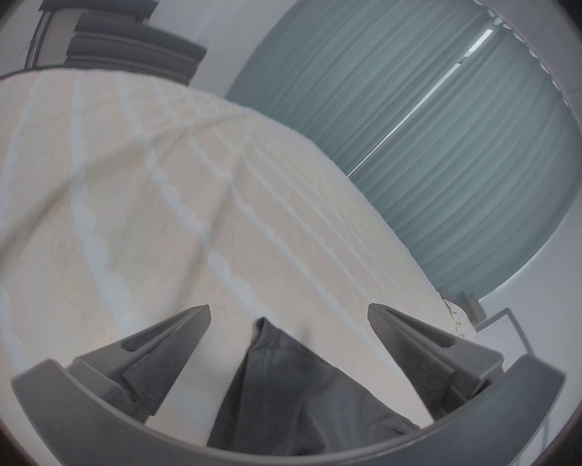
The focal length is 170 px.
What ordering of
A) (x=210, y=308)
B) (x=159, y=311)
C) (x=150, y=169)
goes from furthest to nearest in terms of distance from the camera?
1. (x=150, y=169)
2. (x=210, y=308)
3. (x=159, y=311)

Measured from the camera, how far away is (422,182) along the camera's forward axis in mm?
1074

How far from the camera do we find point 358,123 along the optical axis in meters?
1.14

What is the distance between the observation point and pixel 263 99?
1391 millimetres

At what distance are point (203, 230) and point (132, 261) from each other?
60mm

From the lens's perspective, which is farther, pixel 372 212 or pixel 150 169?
pixel 372 212

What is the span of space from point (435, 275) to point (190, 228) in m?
1.76

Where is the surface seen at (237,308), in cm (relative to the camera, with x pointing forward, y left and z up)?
(11.6, 3.8, -5.4)

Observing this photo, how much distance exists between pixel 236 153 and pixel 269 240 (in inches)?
6.59

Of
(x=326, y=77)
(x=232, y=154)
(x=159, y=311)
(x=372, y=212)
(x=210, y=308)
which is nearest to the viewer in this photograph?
(x=159, y=311)

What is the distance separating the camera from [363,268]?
306 millimetres

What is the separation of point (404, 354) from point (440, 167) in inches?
59.18

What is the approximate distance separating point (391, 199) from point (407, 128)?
1.841ft

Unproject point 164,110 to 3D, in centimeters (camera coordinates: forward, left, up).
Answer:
(18.8, 19.4, 18.6)

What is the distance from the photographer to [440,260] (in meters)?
1.16

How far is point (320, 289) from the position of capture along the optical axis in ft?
0.62

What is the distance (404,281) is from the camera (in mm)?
467

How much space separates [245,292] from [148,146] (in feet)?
0.59

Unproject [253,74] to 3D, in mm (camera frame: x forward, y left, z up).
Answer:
(1344, 381, 1633)

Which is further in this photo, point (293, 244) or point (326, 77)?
point (326, 77)

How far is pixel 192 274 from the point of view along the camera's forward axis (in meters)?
0.11

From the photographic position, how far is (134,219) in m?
0.10

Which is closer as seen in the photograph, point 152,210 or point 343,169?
point 152,210
